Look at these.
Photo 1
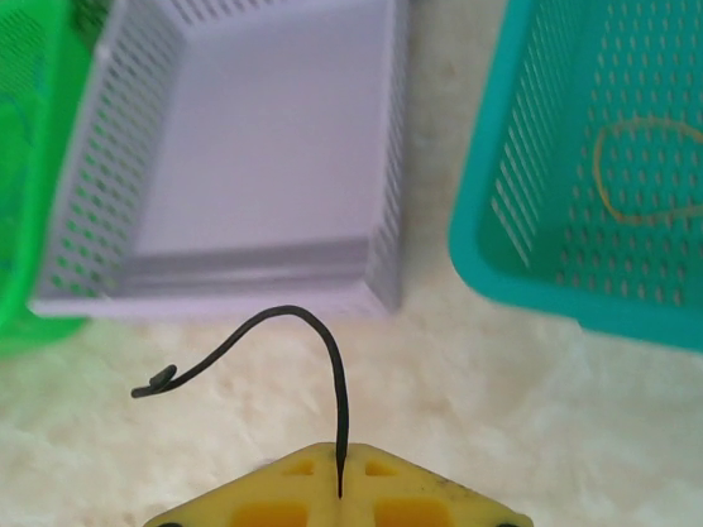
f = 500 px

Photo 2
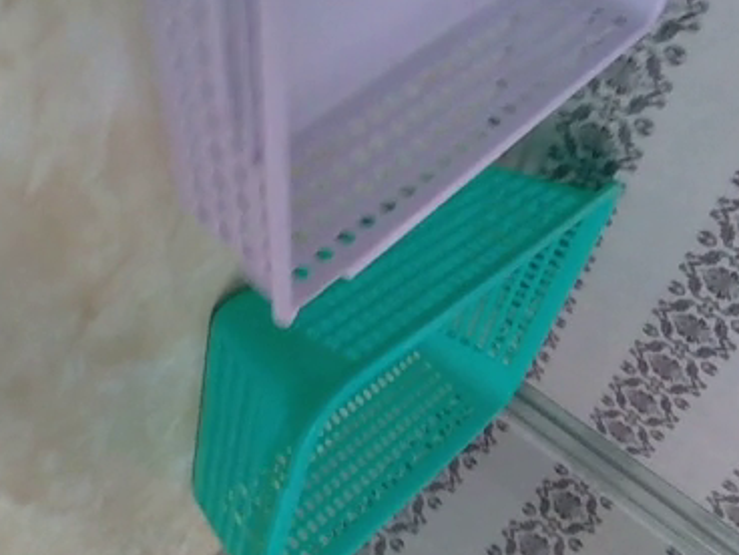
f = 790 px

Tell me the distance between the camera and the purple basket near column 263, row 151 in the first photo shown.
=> 0.425 m
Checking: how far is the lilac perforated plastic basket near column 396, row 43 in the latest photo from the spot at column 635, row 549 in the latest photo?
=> 0.576 m
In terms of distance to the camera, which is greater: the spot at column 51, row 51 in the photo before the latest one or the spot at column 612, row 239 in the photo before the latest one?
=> The spot at column 51, row 51 in the photo before the latest one
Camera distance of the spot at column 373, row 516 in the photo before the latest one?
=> 0.067 m
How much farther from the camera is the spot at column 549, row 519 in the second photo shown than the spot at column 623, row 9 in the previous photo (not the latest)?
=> 0.423 m
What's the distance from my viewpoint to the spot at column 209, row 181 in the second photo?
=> 0.322 m
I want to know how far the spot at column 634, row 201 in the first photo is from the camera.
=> 0.311 m
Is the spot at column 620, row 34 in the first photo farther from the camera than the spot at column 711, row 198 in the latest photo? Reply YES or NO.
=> NO
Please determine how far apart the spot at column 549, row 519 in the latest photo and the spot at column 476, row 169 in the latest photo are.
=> 0.501 m
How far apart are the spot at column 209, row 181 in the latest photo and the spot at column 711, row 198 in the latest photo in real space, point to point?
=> 0.395 m
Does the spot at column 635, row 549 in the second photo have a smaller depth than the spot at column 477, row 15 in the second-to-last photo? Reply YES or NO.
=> NO
